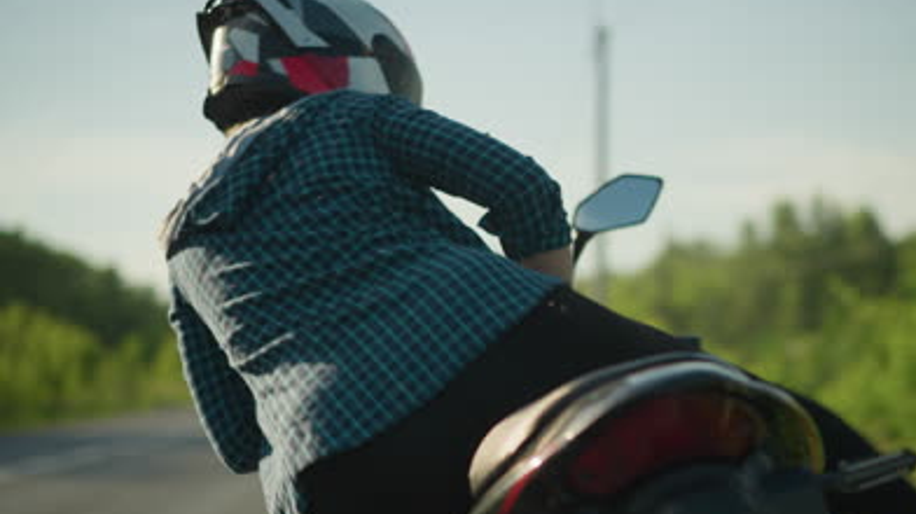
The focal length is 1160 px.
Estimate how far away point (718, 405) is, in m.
1.145
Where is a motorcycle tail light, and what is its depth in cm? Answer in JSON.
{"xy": [662, 440], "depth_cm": 111.1}
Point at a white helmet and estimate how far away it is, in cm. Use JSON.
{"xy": [297, 50], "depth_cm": 158.4}
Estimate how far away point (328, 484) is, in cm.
121.1
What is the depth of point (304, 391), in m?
1.231
